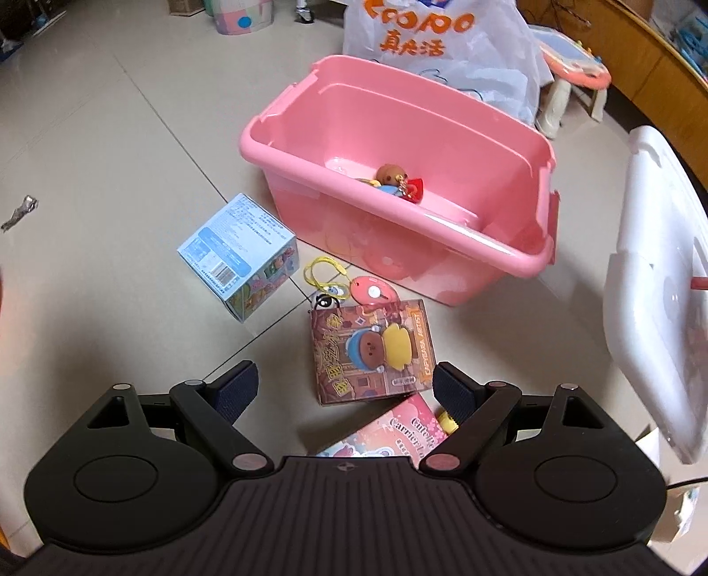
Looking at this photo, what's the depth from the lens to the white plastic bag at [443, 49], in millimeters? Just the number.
388
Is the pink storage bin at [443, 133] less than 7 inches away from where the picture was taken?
No
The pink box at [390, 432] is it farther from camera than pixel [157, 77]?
No
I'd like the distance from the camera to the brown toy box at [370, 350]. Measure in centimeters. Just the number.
27.8
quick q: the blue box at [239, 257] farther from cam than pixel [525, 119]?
No
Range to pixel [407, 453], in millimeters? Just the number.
239
